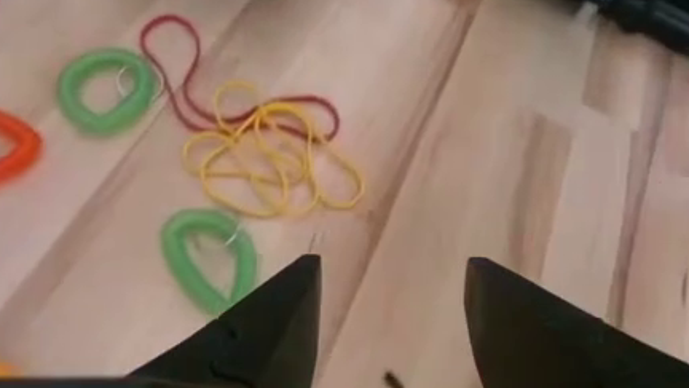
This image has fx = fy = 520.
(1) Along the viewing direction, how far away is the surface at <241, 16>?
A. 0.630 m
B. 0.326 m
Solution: B. 0.326 m
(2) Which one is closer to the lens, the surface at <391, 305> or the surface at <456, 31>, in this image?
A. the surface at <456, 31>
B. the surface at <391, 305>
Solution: B. the surface at <391, 305>
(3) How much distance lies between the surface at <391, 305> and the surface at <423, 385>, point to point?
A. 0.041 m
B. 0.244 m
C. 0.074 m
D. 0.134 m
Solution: A. 0.041 m
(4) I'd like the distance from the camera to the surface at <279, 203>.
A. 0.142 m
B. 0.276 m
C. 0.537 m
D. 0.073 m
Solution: B. 0.276 m
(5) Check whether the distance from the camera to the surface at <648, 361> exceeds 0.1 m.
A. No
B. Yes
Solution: A. No
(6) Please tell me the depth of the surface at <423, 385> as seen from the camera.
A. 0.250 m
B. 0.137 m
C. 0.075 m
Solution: A. 0.250 m
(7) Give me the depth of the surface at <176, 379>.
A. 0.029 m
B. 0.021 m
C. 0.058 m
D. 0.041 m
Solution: C. 0.058 m
